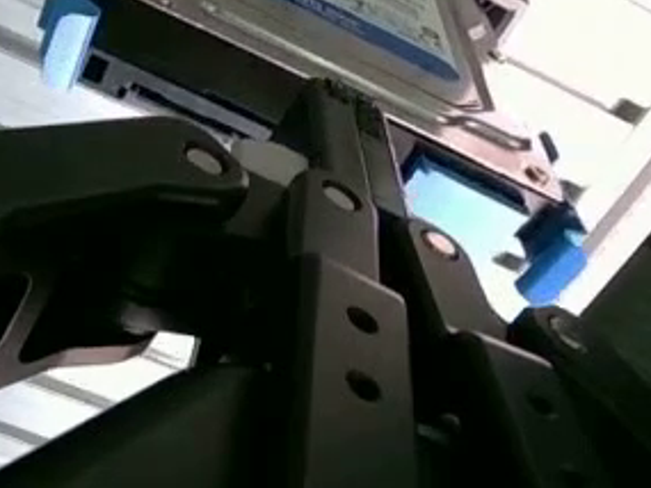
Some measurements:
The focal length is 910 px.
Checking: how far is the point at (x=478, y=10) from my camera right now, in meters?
Close to 0.269 meters.
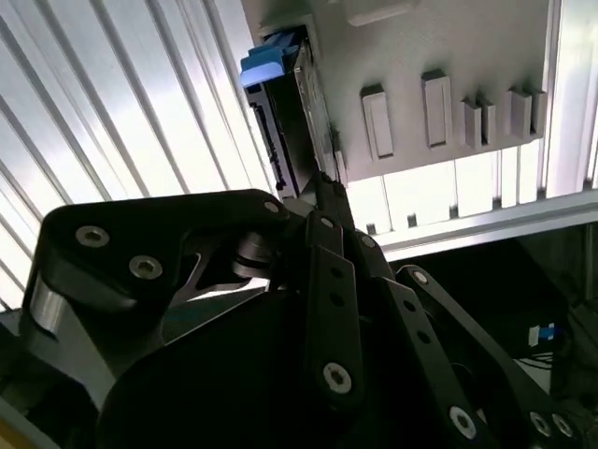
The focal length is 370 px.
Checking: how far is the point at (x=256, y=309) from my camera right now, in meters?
Close to 0.082 meters.
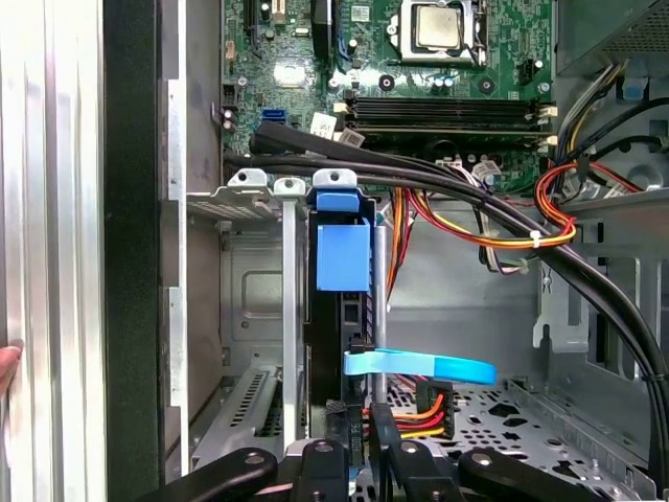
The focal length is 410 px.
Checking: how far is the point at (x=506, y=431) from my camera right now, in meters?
Close to 0.243 meters.
